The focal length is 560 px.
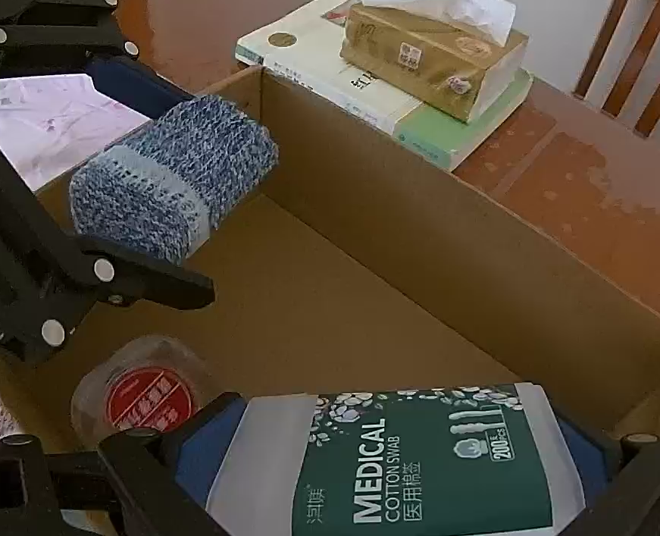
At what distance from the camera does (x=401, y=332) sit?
0.341 meters

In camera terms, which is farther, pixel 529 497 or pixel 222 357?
pixel 222 357

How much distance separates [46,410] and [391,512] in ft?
0.826

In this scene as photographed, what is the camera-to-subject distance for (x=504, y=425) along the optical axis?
112 mm

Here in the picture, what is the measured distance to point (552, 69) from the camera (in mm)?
1208

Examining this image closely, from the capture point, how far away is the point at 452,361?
332 mm

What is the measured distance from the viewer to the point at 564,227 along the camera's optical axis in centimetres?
41.9

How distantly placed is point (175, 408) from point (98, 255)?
0.122 metres

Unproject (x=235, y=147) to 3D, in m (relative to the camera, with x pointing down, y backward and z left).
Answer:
(-0.045, -0.207, 0.036)

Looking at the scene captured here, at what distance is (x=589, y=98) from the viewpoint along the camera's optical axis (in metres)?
1.141

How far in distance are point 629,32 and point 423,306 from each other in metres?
1.001

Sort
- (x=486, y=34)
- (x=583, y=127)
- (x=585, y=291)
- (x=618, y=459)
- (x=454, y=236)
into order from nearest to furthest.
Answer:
(x=618, y=459)
(x=585, y=291)
(x=454, y=236)
(x=486, y=34)
(x=583, y=127)

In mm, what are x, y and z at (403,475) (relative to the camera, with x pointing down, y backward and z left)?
(41, -105, -14)

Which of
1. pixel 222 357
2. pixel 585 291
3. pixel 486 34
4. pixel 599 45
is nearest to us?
pixel 585 291

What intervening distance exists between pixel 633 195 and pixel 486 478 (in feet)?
1.443

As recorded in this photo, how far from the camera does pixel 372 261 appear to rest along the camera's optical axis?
357mm

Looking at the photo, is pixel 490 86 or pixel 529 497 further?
pixel 490 86

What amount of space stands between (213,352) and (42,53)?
0.652 feet

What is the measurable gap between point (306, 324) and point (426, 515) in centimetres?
24.5

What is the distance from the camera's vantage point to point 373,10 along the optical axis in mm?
439

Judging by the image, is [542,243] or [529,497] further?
[542,243]

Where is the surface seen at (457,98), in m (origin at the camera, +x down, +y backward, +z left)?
(-0.137, -0.433, -0.101)

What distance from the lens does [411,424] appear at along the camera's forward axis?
115mm
